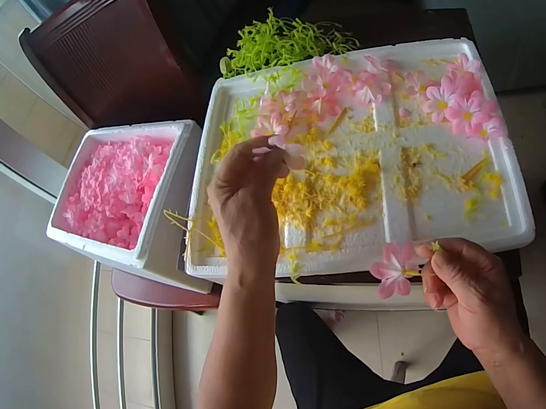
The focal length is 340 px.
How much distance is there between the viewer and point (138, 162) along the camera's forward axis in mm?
680

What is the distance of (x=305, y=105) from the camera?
0.432 metres

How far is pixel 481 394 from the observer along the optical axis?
342mm

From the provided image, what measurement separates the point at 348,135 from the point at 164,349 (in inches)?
43.99

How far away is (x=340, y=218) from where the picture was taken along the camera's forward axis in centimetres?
36.8

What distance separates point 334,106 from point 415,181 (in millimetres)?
149

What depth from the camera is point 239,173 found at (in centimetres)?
29.0

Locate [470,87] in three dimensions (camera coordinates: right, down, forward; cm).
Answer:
(23.7, -14.3, 34.0)

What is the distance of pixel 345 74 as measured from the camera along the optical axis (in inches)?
16.15

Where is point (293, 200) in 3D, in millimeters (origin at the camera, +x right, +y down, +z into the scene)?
(24, -4, 392)

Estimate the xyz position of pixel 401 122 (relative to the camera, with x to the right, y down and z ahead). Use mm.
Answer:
(156, -100, 381)

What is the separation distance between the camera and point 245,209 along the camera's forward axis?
0.904 feet

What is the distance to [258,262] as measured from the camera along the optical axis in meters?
0.286

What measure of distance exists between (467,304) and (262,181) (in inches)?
7.82

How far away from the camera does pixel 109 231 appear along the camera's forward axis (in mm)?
694

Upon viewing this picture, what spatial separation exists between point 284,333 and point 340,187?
0.376 meters

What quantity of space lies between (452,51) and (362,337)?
893mm
